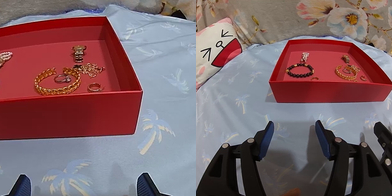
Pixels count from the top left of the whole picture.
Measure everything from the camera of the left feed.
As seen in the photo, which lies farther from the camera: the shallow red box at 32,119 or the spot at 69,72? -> spot at 69,72
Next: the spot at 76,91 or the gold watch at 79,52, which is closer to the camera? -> spot at 76,91
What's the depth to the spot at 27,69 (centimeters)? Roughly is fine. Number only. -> 28
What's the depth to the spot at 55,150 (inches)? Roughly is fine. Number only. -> 6
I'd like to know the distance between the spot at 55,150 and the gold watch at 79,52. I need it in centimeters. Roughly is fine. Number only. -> 17
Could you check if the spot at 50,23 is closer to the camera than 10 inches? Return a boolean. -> false
